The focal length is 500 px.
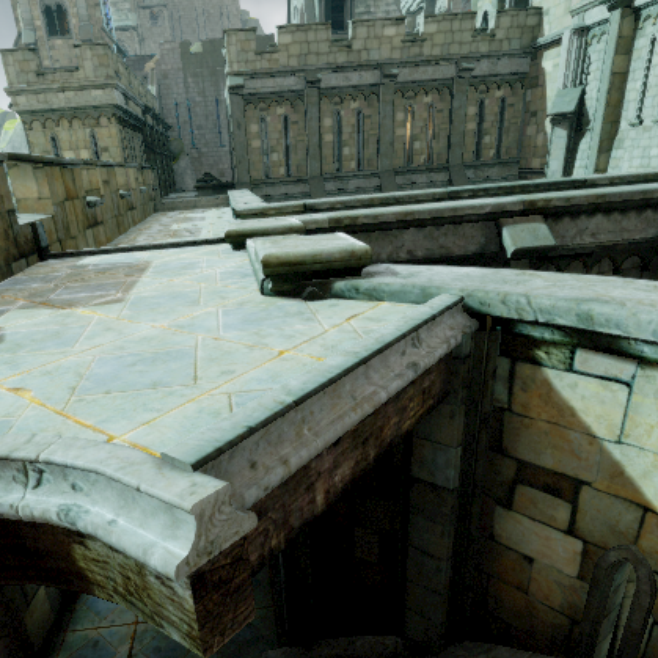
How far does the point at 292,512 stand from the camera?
2.21m

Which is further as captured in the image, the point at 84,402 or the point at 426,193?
the point at 426,193

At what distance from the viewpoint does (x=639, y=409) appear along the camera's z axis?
3.35 metres

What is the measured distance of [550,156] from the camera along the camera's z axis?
22413 mm

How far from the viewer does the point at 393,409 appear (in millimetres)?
2952

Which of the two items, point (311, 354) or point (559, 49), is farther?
point (559, 49)

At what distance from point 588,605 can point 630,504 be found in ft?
3.08

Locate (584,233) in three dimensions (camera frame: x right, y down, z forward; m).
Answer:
(4.30, -1.56, 9.51)

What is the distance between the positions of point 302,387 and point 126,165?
14894 millimetres

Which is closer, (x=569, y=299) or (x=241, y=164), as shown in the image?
(x=569, y=299)

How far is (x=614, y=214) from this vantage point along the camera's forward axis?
375 inches

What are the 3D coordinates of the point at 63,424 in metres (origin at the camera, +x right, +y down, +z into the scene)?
(-1.25, 0.45, 2.19)

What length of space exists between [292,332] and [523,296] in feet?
5.06

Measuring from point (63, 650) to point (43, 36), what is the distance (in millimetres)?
45103

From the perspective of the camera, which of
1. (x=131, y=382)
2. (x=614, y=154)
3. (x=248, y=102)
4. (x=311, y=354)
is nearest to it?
(x=131, y=382)

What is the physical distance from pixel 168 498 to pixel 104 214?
11605 millimetres

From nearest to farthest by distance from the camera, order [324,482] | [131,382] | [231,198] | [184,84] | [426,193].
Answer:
[324,482]
[131,382]
[426,193]
[231,198]
[184,84]

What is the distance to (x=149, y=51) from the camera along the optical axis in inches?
2663

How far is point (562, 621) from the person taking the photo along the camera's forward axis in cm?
402

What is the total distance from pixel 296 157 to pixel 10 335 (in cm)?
2103

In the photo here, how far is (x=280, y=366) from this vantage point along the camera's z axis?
283 centimetres

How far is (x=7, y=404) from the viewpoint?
242 cm

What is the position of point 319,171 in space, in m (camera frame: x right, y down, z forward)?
(-0.59, -6.82, 23.40)
